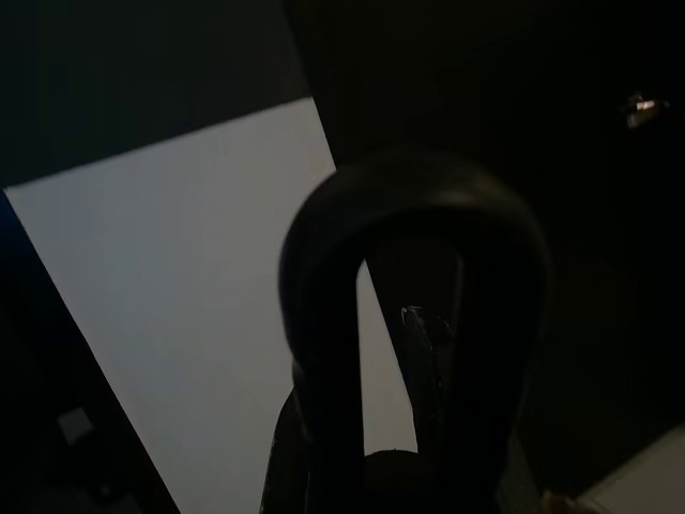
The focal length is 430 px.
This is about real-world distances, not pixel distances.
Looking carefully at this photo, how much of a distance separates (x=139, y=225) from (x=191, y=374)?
6.66 inches

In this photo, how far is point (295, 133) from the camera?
1.550 feet

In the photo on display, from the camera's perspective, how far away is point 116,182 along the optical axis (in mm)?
422

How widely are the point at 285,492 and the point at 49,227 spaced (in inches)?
17.27

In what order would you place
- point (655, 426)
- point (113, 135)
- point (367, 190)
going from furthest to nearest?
point (655, 426) → point (113, 135) → point (367, 190)

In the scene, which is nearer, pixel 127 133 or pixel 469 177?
pixel 469 177

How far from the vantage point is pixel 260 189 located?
0.466 m

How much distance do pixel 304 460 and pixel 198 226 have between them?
0.415m

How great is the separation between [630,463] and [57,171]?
111.3 centimetres

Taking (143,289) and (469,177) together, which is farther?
(143,289)

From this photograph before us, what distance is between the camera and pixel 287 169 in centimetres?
47.3

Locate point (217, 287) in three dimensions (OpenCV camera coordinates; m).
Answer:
(-0.135, 0.040, 0.471)

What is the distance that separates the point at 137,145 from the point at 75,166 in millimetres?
59

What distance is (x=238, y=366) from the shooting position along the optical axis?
49.0 centimetres

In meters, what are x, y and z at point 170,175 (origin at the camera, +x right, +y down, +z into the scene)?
(-0.172, -0.076, 0.437)

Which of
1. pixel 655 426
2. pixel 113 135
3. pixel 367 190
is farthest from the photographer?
pixel 655 426

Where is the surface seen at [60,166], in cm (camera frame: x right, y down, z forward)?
(-26.2, -7.8, 40.4)

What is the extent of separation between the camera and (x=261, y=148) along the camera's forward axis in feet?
1.512

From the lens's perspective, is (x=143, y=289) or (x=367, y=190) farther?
(x=143, y=289)

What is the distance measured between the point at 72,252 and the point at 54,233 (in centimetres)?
2.3

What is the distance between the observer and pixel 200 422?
48.5 centimetres

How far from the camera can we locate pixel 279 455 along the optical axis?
6.9 cm

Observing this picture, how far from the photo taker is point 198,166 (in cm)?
44.4
